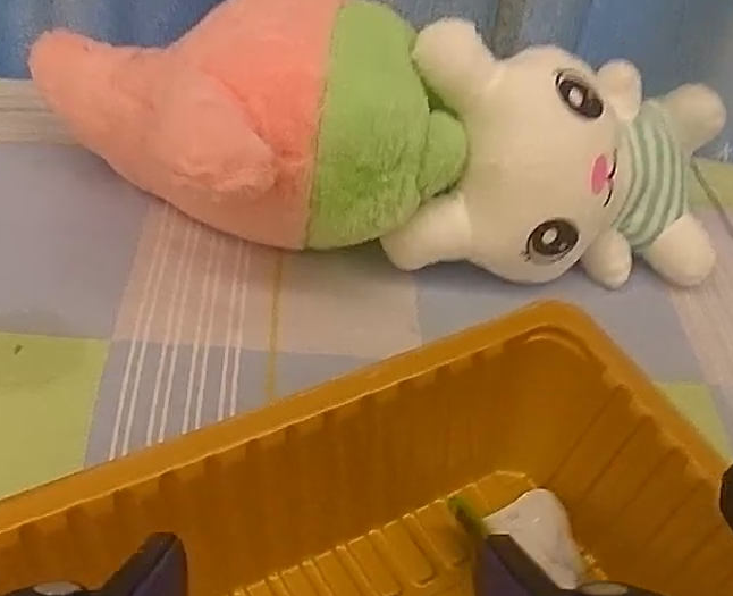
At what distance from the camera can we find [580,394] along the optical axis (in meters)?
0.321

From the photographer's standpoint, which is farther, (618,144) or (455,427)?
(618,144)

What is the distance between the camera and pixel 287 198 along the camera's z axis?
15.07 inches

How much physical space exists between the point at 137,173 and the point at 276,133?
0.102m

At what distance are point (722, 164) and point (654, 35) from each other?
12.8 centimetres

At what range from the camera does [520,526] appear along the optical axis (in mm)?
316

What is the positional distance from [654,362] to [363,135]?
18.8 centimetres

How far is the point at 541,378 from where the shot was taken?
0.327 meters

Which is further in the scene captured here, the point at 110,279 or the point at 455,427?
the point at 110,279

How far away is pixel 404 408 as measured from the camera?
11.77 inches

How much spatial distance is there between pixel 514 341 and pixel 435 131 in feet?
0.437

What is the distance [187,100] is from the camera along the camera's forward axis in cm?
36.4

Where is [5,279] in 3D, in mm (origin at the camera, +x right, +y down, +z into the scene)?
(-186, -11, 409)

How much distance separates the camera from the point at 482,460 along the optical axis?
1.110 feet

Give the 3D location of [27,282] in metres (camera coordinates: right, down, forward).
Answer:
(-0.173, -0.010, 0.410)

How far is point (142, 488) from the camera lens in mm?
251

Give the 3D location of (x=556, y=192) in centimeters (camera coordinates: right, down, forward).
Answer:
(9.3, -5.2, 40.8)

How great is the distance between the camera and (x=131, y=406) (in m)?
0.358

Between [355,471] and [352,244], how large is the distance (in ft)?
0.486

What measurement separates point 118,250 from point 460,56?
0.203m
